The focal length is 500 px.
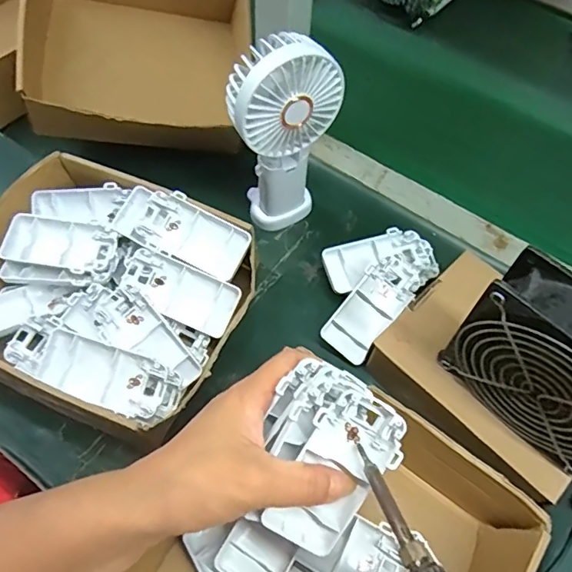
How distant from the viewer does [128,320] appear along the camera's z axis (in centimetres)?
40.3

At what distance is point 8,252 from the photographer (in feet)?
1.399

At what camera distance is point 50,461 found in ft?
1.292

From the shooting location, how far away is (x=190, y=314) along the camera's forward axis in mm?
412

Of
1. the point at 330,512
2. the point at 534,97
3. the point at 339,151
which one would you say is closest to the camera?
the point at 330,512

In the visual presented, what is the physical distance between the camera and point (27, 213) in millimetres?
436

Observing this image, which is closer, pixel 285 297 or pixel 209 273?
pixel 209 273

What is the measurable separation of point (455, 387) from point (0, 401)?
0.367 meters

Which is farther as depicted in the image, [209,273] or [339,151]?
[339,151]

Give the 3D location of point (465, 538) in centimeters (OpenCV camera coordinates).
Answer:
(13.3, 18.7, 36.8)

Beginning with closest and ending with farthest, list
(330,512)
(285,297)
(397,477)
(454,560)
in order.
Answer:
(330,512), (454,560), (397,477), (285,297)

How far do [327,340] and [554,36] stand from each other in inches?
22.73

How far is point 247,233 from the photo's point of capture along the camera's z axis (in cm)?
41.2

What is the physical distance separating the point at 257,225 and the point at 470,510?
0.303 metres

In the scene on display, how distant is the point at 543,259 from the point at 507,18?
557mm

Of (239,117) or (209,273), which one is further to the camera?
(209,273)

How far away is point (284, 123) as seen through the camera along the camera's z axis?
1.235 feet

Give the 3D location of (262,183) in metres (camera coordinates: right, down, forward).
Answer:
(-0.022, -0.094, 0.456)

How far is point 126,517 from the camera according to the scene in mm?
258

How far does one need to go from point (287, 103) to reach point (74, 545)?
311 millimetres

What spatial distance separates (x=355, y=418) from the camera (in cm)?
28.8

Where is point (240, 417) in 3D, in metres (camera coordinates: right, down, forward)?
(-0.026, 0.075, 0.281)

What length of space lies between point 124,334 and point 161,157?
235 millimetres
